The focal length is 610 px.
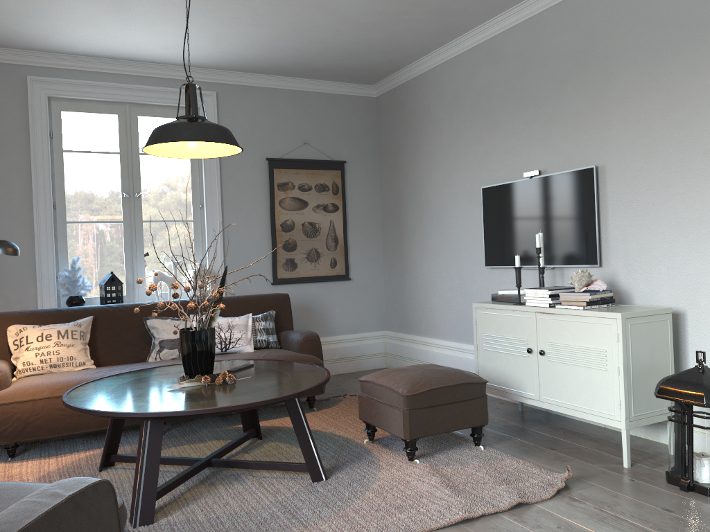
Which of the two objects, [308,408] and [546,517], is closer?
[546,517]

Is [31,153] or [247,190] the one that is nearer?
[31,153]

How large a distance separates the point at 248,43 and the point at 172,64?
802mm

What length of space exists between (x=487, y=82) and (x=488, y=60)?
0.16 m

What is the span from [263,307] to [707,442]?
316 centimetres

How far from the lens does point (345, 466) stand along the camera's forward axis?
3.16 m

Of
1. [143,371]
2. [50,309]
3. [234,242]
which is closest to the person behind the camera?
[143,371]

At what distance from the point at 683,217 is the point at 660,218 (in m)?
0.14

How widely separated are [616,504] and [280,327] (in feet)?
9.49

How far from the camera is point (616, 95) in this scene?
3568mm

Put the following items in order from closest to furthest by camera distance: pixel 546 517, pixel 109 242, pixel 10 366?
pixel 546 517, pixel 10 366, pixel 109 242

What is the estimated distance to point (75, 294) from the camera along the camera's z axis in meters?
4.67

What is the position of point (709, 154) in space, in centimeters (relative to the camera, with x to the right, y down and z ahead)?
(178, -54, 309)

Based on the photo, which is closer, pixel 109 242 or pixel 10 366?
pixel 10 366

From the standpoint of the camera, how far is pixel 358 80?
18.9ft

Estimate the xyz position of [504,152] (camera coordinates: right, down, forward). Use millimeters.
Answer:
(1077, -793, 4432)

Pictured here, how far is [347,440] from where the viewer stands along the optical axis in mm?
3604

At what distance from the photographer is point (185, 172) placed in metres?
5.23

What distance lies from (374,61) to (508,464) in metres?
3.51

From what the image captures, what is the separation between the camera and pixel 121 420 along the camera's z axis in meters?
3.29

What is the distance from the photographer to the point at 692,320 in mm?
3208

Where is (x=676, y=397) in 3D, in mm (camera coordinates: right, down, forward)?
(1410, 594, 2698)

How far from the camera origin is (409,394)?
3.10 metres
